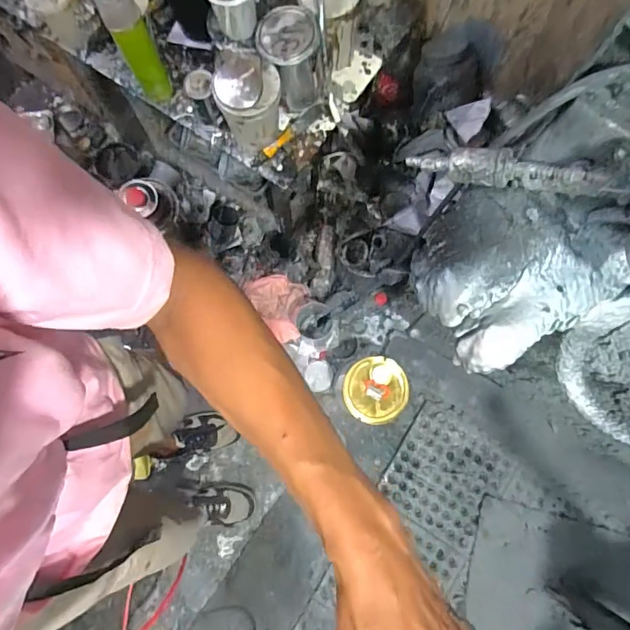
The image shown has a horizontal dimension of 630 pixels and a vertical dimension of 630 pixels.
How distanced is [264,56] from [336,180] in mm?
458

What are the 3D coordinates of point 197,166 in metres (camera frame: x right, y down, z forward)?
(-0.339, -0.429, 1.297)

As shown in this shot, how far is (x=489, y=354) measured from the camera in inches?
18.70

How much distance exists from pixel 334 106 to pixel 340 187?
0.350 metres

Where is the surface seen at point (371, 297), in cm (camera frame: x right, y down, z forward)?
(17.4, -5.5, 139.4)

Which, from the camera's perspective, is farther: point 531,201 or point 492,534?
point 492,534

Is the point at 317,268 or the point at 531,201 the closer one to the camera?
the point at 531,201

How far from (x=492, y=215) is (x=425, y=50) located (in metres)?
0.706

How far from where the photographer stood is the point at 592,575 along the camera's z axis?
123.0 cm

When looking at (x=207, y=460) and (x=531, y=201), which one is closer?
(x=531, y=201)

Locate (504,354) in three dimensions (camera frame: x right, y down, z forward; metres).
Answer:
(0.199, 0.042, 0.473)

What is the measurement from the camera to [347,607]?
260 mm

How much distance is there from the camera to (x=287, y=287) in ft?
4.443

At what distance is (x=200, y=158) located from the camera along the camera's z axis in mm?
1248

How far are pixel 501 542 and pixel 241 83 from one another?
129.2cm

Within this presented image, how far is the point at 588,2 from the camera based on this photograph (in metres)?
0.787

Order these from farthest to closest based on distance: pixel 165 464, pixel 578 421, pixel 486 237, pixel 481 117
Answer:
pixel 165 464 → pixel 578 421 → pixel 481 117 → pixel 486 237

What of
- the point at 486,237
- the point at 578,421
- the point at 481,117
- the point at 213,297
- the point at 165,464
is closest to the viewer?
the point at 213,297

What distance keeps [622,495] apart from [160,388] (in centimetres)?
129.0

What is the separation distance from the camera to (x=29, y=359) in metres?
0.284

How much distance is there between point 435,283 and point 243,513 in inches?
39.81

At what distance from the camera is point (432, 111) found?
1.012 m

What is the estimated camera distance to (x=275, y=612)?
1216 mm
